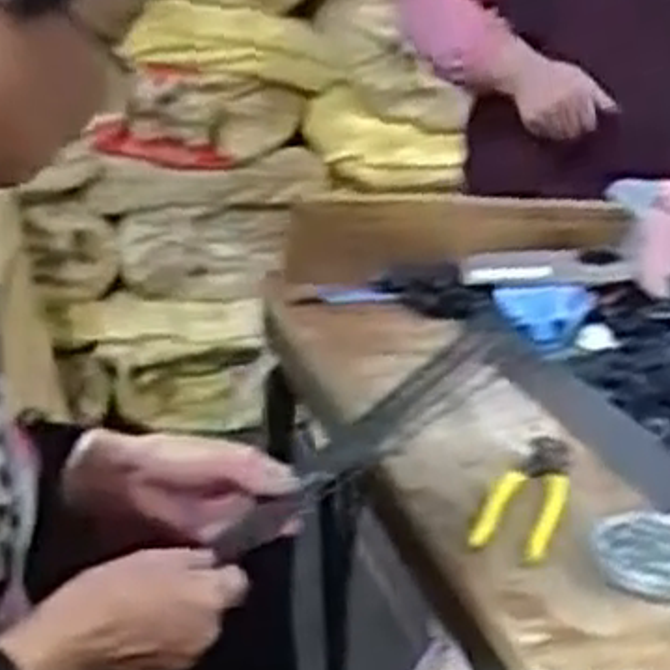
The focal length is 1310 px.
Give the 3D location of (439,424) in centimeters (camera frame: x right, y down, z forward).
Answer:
(7.9, 6.8, 98.9)

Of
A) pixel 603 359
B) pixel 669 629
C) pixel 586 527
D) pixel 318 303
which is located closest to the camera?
pixel 669 629

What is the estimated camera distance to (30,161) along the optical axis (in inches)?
29.90

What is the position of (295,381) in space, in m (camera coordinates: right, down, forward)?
(-0.033, 0.041, 1.162)

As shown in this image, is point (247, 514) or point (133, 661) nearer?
point (133, 661)

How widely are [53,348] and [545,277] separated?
1.482 m

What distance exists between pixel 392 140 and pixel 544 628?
161.4 cm

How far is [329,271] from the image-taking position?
136.7cm

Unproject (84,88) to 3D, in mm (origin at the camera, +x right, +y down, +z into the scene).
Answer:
(-130, -129, 706)

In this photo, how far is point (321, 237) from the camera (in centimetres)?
133.2

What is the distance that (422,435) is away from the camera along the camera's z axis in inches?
37.13

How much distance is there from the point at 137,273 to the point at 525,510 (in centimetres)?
166.7

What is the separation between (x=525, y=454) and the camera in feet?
3.097

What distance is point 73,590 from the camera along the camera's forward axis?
779mm

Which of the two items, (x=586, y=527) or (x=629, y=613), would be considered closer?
(x=629, y=613)

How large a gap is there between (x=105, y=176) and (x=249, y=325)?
367mm

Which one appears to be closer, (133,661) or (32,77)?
(32,77)

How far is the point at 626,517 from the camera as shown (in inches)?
33.40

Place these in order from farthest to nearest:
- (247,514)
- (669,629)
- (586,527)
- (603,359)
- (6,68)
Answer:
(603,359), (247,514), (586,527), (669,629), (6,68)

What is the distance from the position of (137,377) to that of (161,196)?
34.1cm

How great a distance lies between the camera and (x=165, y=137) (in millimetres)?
2359

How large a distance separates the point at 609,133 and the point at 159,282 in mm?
980

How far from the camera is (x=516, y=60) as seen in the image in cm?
144.3
